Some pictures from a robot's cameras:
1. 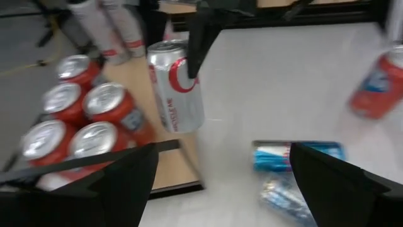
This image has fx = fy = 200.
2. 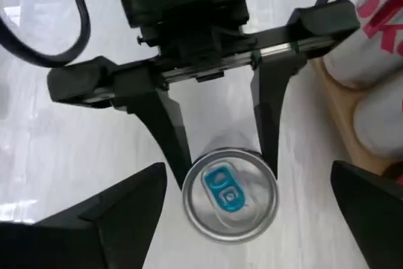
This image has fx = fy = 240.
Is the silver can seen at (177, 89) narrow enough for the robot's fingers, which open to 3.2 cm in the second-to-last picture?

Nope

